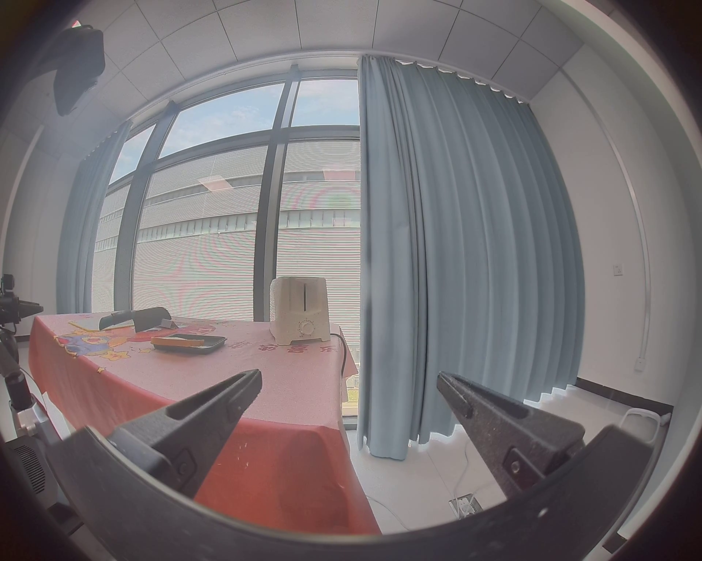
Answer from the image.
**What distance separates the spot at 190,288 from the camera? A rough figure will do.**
The spot at 190,288 is at a depth of 108 cm.

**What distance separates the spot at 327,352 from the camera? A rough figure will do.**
The spot at 327,352 is at a depth of 37 cm.

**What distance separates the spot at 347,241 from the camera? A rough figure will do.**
The spot at 347,241 is at a depth of 113 cm.

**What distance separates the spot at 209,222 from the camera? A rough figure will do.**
The spot at 209,222 is at a depth of 110 cm.

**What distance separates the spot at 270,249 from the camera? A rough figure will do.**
The spot at 270,249 is at a depth of 107 cm.

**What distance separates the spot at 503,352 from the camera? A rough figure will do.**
The spot at 503,352 is at a depth of 91 cm.

